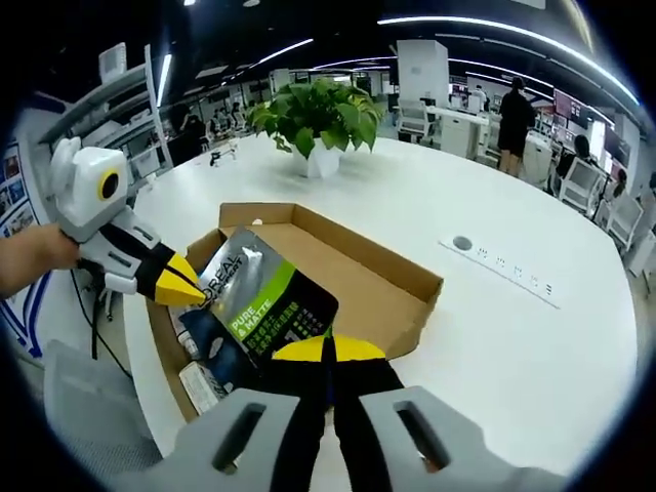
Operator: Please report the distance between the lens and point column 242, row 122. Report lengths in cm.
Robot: I'd say 494.8 centimeters.
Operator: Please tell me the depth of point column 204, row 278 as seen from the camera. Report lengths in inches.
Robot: Its depth is about 6.9 inches.
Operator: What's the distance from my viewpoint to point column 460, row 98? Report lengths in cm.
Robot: I'd estimate 360.0 centimeters.
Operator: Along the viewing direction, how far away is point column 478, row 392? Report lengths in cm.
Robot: The camera is 16.0 centimeters from point column 478, row 392.
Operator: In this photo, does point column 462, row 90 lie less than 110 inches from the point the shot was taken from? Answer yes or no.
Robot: no
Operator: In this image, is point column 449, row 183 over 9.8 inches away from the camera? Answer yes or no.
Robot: yes
